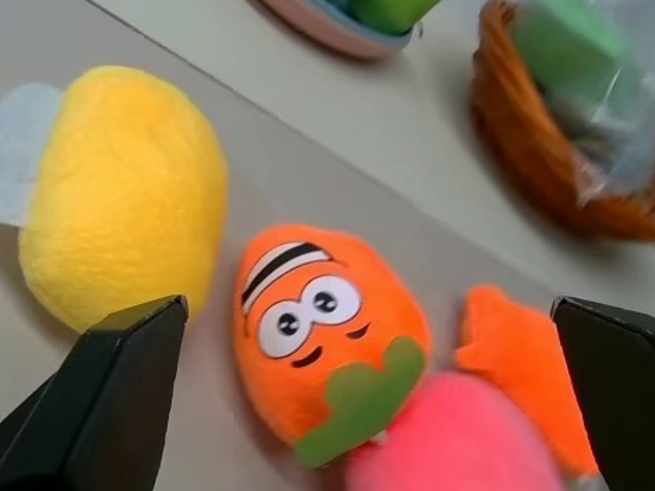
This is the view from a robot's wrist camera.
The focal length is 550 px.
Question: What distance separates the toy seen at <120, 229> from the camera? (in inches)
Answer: around 6.2 in

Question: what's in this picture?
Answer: a few bright soft toys lie on a grey surface between two dark gripper fingers, with a brown basket and part of a round dish in the background.

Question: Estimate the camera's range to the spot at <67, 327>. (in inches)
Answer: around 6.8 in

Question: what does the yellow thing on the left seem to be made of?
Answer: soft, fuzzy plush fabric

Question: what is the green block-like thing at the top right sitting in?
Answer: it's in the brown basket.

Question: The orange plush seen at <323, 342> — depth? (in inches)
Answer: around 6.7 in

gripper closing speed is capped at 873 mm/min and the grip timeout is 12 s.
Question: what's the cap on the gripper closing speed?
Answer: the closing speed is capped at 873 mm/min.

